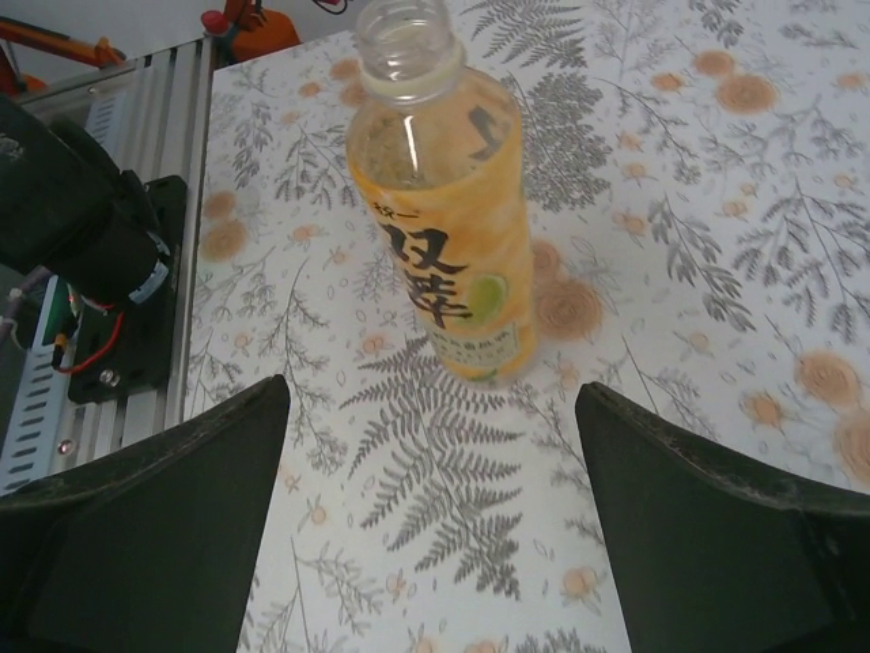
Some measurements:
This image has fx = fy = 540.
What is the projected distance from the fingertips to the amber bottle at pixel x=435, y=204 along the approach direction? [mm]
60 mm
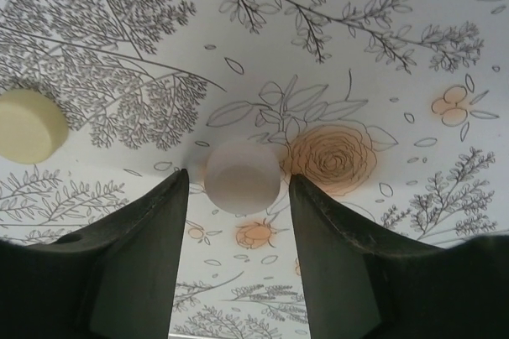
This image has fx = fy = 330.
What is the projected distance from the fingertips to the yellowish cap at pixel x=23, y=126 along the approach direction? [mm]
5 mm
